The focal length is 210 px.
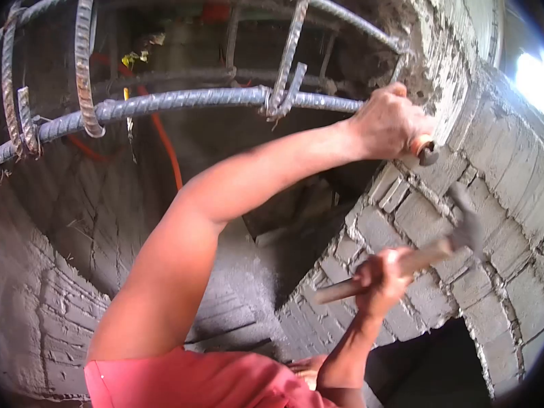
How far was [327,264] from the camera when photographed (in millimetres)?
1240

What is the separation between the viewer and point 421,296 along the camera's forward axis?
69.9cm

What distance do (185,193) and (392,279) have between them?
0.306 m

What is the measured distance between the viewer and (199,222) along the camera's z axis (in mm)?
235

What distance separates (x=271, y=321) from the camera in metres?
2.244

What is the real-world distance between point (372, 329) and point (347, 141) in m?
0.294

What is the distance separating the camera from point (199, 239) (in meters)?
0.227

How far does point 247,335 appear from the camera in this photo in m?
1.381

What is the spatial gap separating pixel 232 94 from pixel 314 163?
0.140 metres

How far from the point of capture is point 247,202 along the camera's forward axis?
0.867ft

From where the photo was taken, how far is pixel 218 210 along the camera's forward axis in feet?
0.826

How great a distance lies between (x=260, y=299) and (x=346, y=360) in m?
2.338

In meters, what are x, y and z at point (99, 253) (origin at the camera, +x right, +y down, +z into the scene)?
(-0.575, 0.173, 0.505)

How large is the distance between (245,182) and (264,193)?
29 millimetres

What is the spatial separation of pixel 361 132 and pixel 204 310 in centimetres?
194.8

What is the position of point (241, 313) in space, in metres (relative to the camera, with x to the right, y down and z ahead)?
(-0.268, 1.005, 1.702)

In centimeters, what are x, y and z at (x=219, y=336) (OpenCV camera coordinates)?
(-41.0, 108.1, 139.7)

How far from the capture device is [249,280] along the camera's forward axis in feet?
8.450
